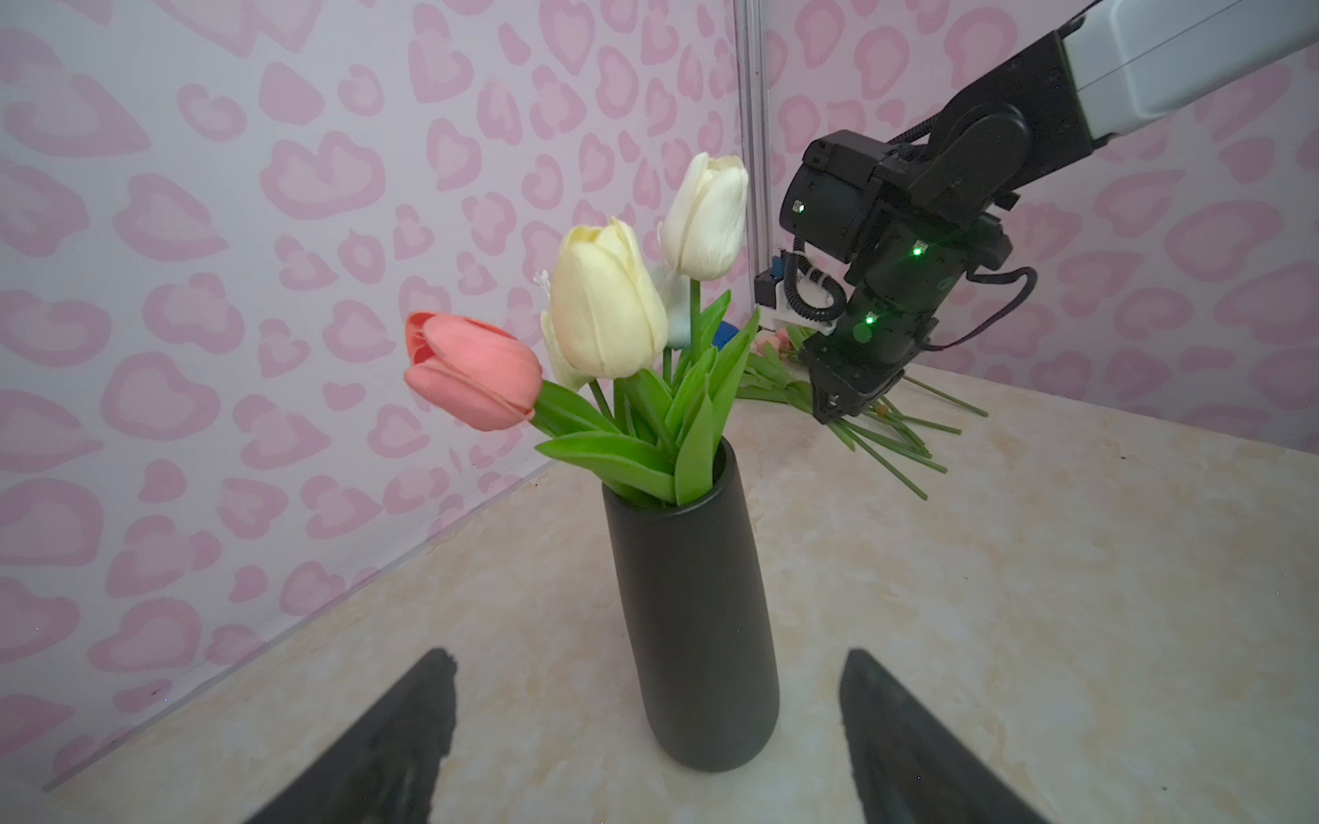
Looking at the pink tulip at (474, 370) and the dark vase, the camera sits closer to the pink tulip.
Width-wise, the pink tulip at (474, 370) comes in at 29 mm.
